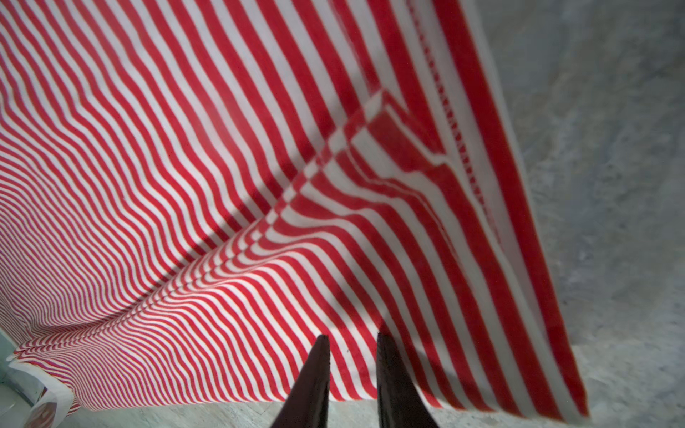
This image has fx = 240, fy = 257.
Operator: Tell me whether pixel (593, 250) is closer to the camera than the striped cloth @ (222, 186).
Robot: yes
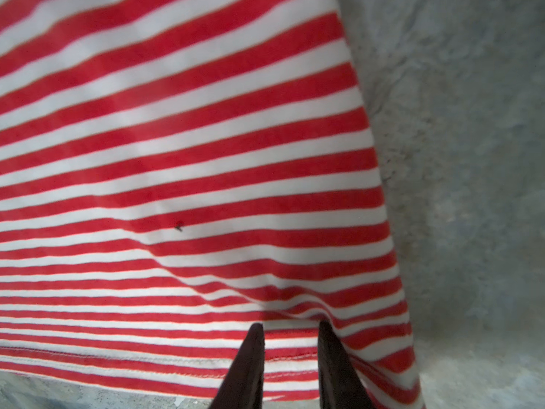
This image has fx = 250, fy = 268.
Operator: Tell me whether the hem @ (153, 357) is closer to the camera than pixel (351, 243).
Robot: no
